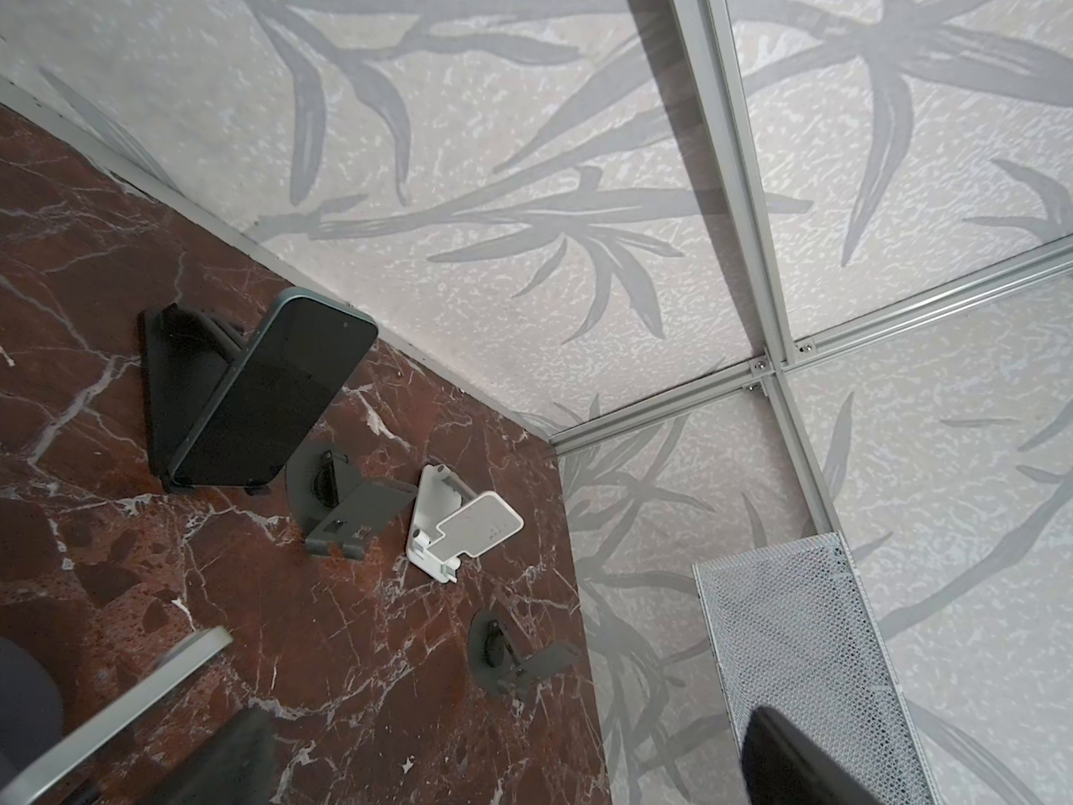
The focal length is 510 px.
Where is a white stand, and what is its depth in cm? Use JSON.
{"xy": [462, 521], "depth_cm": 49.9}
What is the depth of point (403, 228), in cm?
49.9
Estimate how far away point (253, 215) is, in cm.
46.0
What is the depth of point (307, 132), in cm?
40.4
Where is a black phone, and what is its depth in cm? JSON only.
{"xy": [239, 395], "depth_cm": 29.9}
